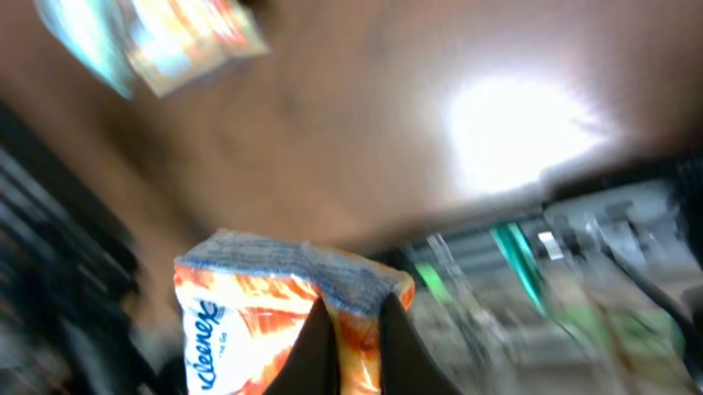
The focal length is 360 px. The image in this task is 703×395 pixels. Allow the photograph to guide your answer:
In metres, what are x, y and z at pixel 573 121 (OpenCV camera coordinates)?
(0.154, -0.051, 0.241)

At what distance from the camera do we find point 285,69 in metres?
0.29

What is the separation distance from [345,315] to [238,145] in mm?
309

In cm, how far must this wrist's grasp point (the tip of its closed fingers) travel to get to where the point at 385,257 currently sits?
26.6

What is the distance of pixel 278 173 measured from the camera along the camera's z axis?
0.36 m

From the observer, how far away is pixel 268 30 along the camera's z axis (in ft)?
0.91

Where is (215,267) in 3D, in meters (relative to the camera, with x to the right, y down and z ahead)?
(-0.040, 0.021, 0.106)

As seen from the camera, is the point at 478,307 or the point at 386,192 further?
the point at 478,307

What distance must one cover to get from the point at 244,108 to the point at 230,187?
109 mm

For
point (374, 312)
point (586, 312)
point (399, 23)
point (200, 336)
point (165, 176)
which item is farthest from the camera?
point (165, 176)

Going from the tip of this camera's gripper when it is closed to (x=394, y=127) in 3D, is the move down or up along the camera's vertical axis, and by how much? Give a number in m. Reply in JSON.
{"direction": "up", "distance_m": 0.090}

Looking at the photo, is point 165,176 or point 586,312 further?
point 165,176

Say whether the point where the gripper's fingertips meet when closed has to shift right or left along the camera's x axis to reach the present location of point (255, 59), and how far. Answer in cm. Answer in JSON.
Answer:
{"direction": "left", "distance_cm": 7.8}

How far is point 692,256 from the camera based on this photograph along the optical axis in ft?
0.83

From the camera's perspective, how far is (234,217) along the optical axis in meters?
0.43

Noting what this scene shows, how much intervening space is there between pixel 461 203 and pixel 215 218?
0.986 feet

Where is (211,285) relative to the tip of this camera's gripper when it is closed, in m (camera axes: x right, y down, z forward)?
(-0.042, -0.007, 0.014)

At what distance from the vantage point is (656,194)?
8.90 inches

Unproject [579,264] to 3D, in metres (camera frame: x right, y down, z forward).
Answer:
(0.187, 0.056, 0.286)

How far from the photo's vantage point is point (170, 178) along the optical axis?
43.1 centimetres

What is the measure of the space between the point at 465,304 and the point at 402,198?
13.5 centimetres

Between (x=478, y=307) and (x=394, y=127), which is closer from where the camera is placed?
(x=394, y=127)

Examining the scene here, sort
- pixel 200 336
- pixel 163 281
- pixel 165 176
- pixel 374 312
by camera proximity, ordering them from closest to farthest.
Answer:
pixel 374 312 → pixel 200 336 → pixel 165 176 → pixel 163 281

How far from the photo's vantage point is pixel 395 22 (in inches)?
9.60

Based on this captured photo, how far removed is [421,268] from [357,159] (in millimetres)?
123

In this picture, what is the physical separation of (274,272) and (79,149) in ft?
1.63

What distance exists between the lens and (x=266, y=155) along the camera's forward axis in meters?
0.36
